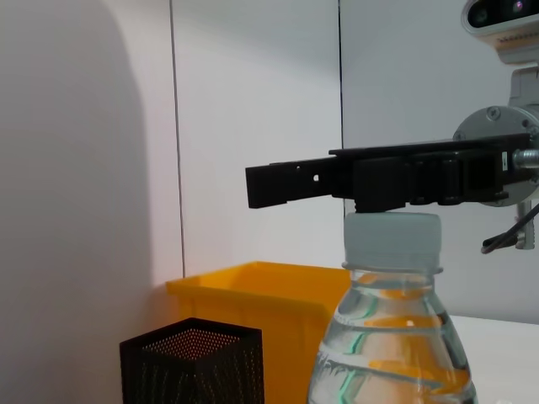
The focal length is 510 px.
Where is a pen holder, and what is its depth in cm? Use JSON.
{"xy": [189, 363], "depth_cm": 31.4}
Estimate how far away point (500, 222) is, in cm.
75.3
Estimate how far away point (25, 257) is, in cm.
40.2
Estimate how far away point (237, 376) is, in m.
0.343
